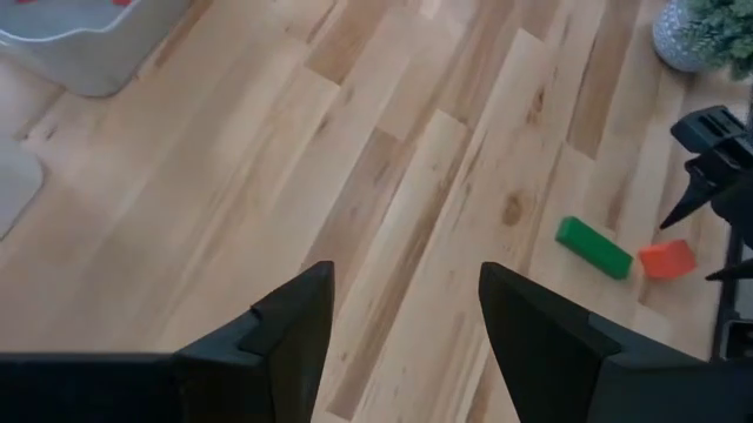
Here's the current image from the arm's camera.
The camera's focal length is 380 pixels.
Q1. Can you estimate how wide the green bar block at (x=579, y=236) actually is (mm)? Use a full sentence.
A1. For the green bar block at (x=579, y=236), the width is 28 mm.

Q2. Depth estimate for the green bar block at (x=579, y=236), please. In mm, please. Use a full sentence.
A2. Relative to the camera, the green bar block at (x=579, y=236) sits at a depth of 357 mm.

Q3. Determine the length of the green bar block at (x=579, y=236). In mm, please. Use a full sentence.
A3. The longest measurement of the green bar block at (x=579, y=236) is around 82 mm.

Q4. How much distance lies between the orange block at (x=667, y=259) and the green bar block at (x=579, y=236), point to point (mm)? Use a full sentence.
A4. The direct distance between the orange block at (x=667, y=259) and the green bar block at (x=579, y=236) works out to 89 mm.

